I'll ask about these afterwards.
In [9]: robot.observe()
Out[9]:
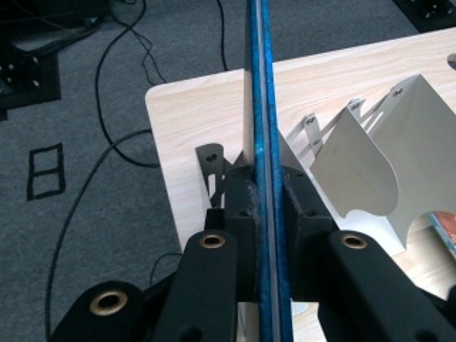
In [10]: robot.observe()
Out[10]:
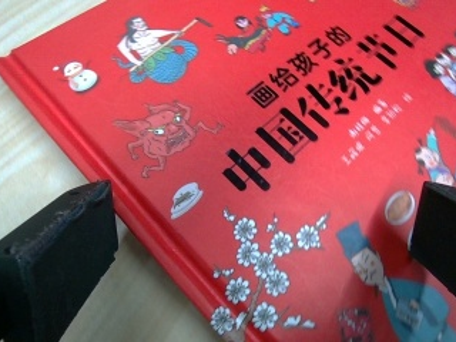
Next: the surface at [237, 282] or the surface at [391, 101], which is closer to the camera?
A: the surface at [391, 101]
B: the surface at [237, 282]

B

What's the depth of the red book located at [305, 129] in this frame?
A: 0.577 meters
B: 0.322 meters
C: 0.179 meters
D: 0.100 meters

D

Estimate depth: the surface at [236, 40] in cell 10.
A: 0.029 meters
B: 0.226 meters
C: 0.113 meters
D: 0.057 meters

C

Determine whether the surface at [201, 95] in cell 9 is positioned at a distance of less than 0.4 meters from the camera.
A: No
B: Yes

A

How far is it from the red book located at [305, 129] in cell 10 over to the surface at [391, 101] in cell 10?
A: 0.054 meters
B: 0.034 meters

B

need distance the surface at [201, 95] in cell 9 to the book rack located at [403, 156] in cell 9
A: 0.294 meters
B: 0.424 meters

A

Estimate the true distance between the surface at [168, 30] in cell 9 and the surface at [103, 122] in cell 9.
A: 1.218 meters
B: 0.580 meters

B

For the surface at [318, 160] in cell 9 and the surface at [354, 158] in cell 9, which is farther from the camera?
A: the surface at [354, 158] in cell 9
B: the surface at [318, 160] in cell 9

B

